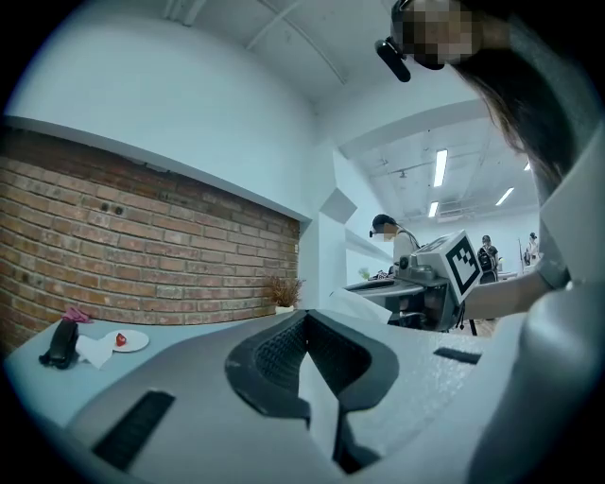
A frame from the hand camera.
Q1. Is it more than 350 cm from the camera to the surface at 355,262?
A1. No.

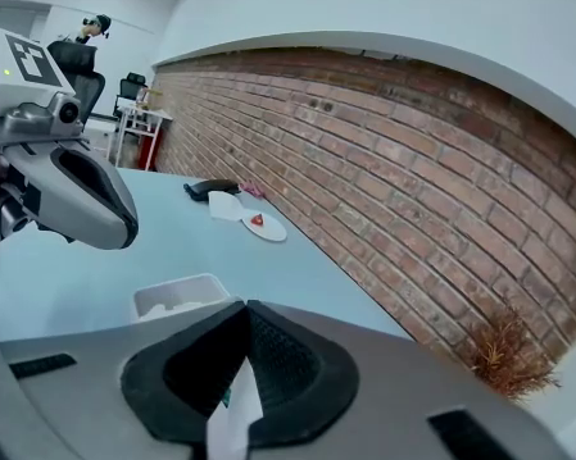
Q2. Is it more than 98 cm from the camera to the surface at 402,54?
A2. No.

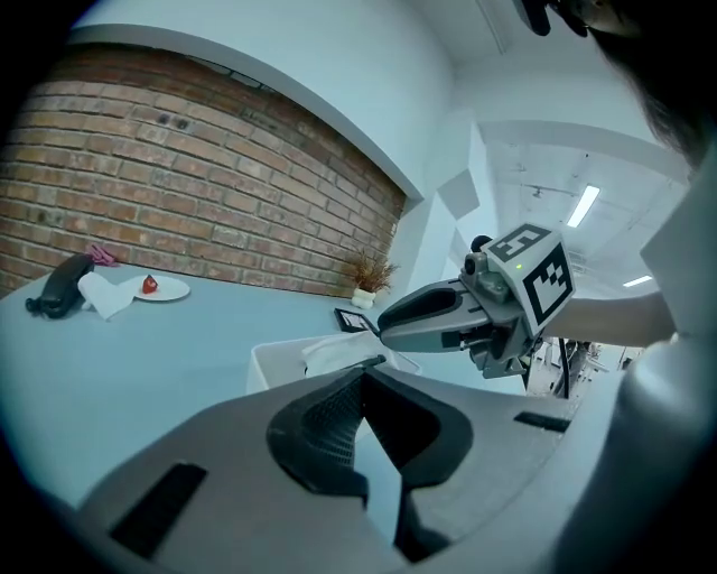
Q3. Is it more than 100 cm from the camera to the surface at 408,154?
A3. No.

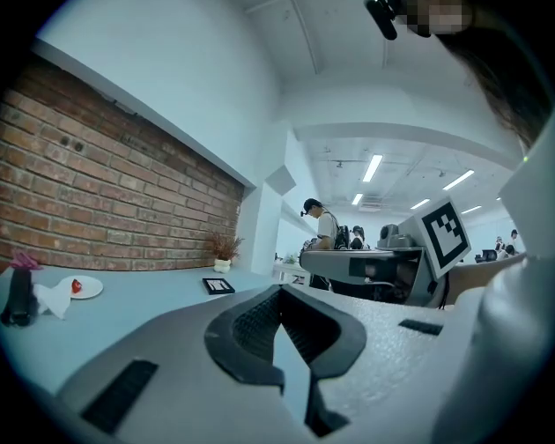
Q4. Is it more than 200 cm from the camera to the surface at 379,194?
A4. Yes.

